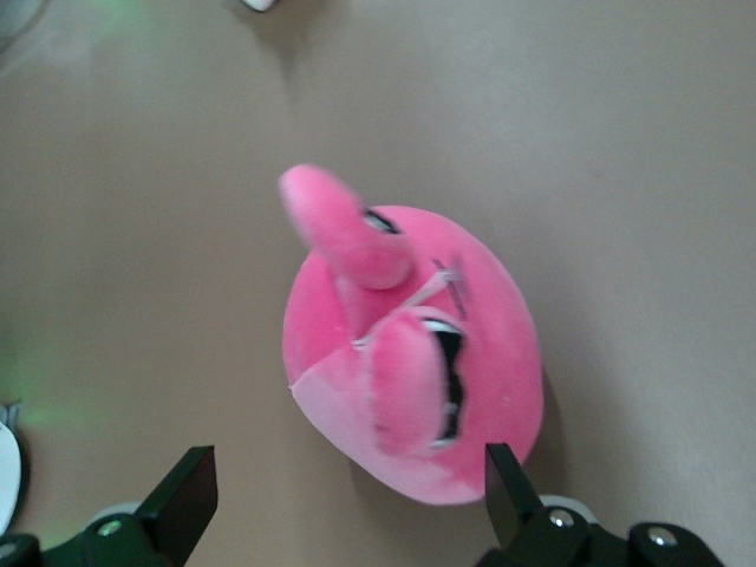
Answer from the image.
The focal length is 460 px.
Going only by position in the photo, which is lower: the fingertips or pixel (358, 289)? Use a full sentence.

In the photo, the fingertips appear lower than pixel (358, 289).

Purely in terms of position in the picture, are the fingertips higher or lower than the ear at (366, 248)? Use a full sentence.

In the picture, the fingertips appear lower than the ear at (366, 248).

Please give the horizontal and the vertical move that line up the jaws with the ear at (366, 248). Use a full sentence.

To center the ear at (366, 248) on the tool axis, the gripper moves 0.5 centimeters right and 7.2 centimeters up.

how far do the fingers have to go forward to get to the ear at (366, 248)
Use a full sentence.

The fingertips would draw level with the ear at (366, 248) after a forward move of 2.9 centimeters.

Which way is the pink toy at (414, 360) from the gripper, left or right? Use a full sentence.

With respect to the fingers, the pink toy at (414, 360) is located on the right.

